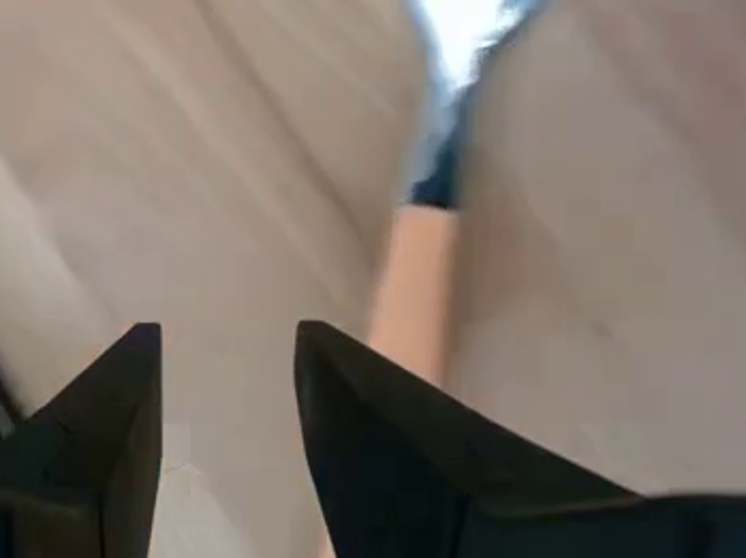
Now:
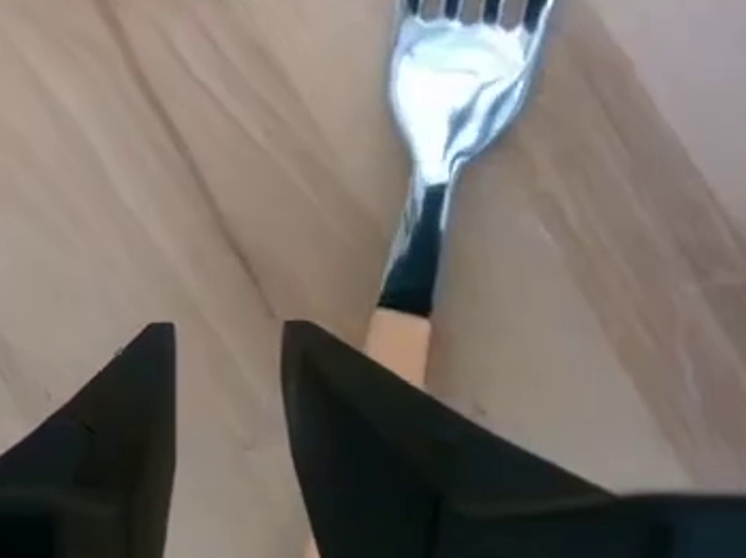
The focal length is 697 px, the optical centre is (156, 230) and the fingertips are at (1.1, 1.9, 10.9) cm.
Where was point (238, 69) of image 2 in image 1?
[315, 5]
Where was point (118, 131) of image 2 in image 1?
[202, 84]
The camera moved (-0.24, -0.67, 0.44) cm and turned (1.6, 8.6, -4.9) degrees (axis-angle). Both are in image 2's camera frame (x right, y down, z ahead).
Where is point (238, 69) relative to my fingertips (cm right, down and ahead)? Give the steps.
Same point in image 1: (315, 5)
Lens distortion: small
With the camera's turn undone = (315, 5) rotated by (-1.6, -8.6, 4.9) degrees = (224, 41)
Disparity in y = 41 − 69 = -28 px
Pixels from centre = 41 − 230 = -189 px
Depth = (focal length × move down − pixels from centre × move ahead) ÷ disparity = (697 × (-0.67) − (-189) × 0.44) ÷ (-28) = (-466.99 − (-83.16)) ÷ (-28) = -383.83 ÷ (-28) = 13.7 cm
Right of the camera = (x − centre x) × depth ÷ focal length = (238 − 156) × 13.7 ÷ 697 = 1.6 cm
Down from the camera = (y − centre y) × depth ÷ focal length = (69 − 230) × 13.7 ÷ 697 = -3.2 cm
Offset = (right, down, depth) − fingertips = (1.6, -3.2, 13.7) − (1.1, 1.9, 10.9) = (0.5, -5.1, 2.8) cm
Between the fingers? no
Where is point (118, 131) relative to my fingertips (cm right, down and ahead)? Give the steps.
Same point in image 1: (202, 84)
Lens distortion: small
With the camera's turn undone = (202, 84) rotated by (-1.6, -8.6, 4.9) degrees = (109, 104)
Disparity in y = 104 − 131 = -27 px
Pixels from centre = 104 − 230 = -126 px
Depth = (focal length × move down − pixels from centre × move ahead) ÷ disparity = (697 × (-0.67) − (-126) × 0.44) ÷ (-27) = (-466.99 − (-55.44)) ÷ (-27) = -411.55 ÷ (-27) = 15.2 cm
Right of the camera = (x − centre x) × depth ÷ focal length = (118 − 156) × 15.2 ÷ 697 = -0.8 cm
Down from the camera = (y − centre y) × depth ÷ focal length = (131 − 230) × 15.2 ÷ 697 = -2.2 cm
Offset = (right, down, depth) − fingertips = (-0.8, -2.2, 15.2) − (1.1, 1.9, 10.9) = (-1.9, -4.1, 4.3) cm
Between the fingers? no
